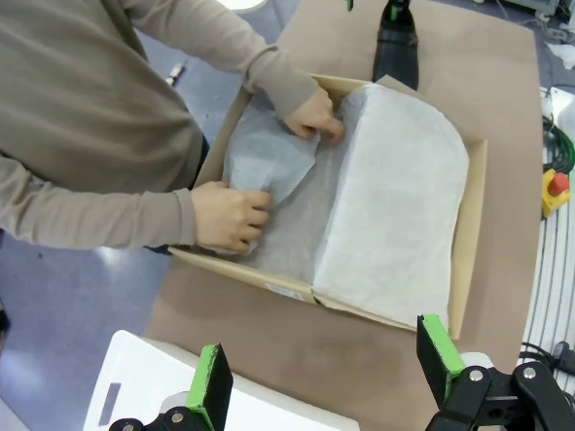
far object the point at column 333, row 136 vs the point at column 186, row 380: The point at column 333, row 136
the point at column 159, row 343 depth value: 45.7 centimetres
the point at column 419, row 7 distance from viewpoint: 72.0 centimetres
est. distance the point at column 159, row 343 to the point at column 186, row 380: 7.7 centimetres
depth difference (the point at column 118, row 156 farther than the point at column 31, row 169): 11.6 centimetres
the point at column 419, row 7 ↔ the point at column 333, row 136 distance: 48.6 centimetres
